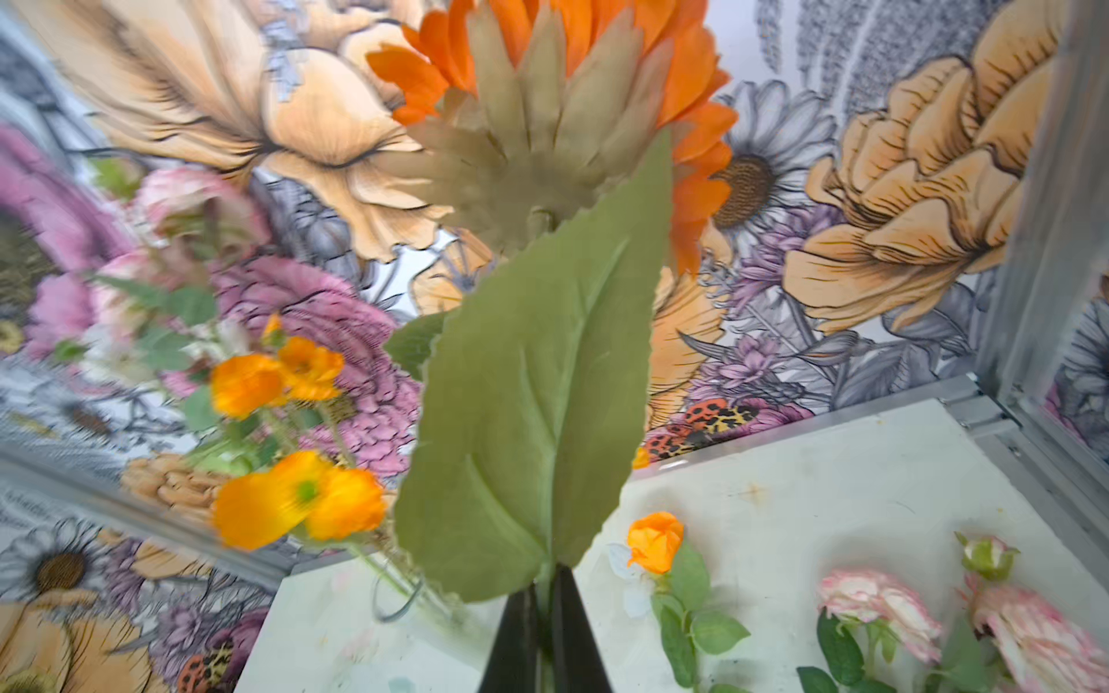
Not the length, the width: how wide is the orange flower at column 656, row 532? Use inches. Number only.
2.1

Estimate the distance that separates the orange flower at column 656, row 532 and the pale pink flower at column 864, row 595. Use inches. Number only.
7.0

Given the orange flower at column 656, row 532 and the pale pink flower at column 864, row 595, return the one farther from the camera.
orange flower

